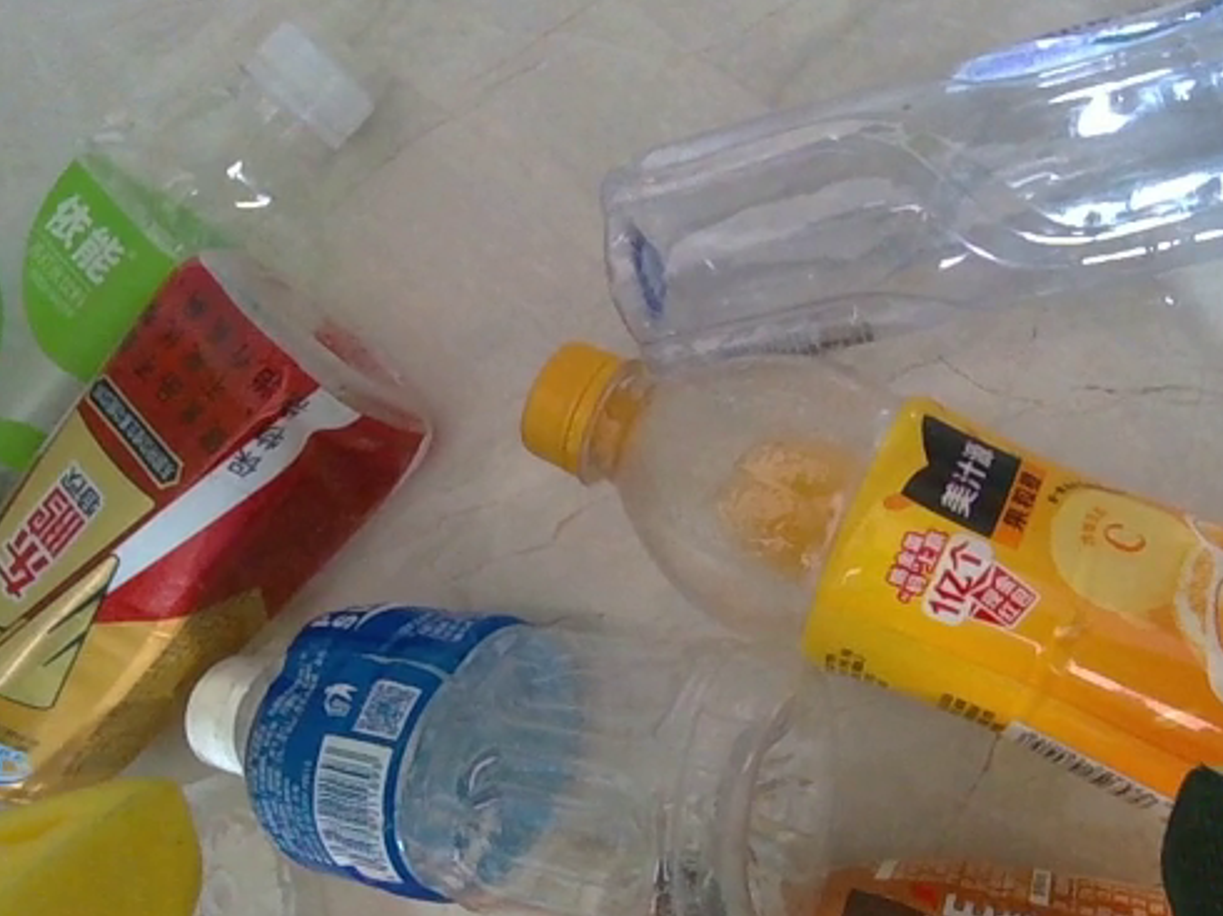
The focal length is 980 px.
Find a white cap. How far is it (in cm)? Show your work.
Location: (303, 78)
Edge pixels: (288, 109), (333, 59)
Size in the image = sqrt((333 - 288)**2 + (109 - 59)**2) = 67 px
Real size ~ 1.8 cm
Depth = focal length * real size / size in the image = 980 * 1.8 / 67 = 26.3 cm
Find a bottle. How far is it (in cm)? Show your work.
Location: (1201, 128)
Edge pixels: (1014, 49), (1077, 285)
Size in the image = sqrt((1077 - 1014)**2 + (285 - 49)**2) = 244 px
Real size ~ 5.4 cm
Depth = focal length * real size / size in the image = 980 * 5.4 / 244 = 21.7 cm
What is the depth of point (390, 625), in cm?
22.3
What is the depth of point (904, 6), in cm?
26.7
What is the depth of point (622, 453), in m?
0.222
